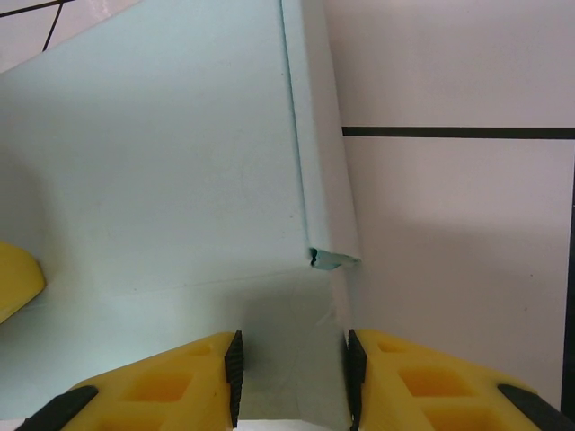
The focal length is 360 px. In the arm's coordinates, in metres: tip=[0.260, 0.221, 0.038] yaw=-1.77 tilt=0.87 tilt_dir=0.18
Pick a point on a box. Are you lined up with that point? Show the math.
Box: at (162, 162)
Going straight down, the gripper lands at: (295, 350)
Offset right in the picture ≈ -0.043 m
Offset up in the picture ≈ 0.060 m
Picture right, in the arm's axes = (cos(yaw), sin(yaw)) = (cos(-1.77), sin(-1.77)) = (-0.198, -0.980)
Picture up, in the arm's axes = (-sin(yaw), cos(yaw)) = (0.980, -0.198)
Move = offset right × picture right + offset up × picture up = -0.043 × (-0.198, -0.980) + 0.060 × (0.980, -0.198) = (0.067, 0.030) m
Target = tip + move = (0.260, 0.221) + (0.067, 0.030) = (0.327, 0.251) m
Length of the move = √(0.067² + 0.030²) = 0.073 m
Lined up (within 0.02 m)? 0.073 ≥ 0.02, so no
